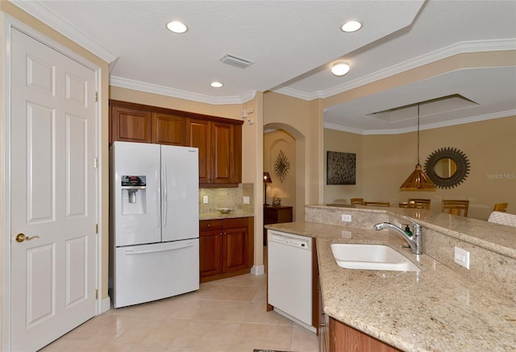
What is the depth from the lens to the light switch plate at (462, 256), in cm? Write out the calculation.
Edge pixels: (454, 247), (468, 269)
Physical size parallel to the image plane ≈ 12.7 cm
Size in pixels = √((468 − 454)² + (269 − 247)²) = 26 px
Focal length ≈ 280 px
Depth = focal length × physical size / size in pixels = 280 × 12.7 / 26 = 136.8 cm
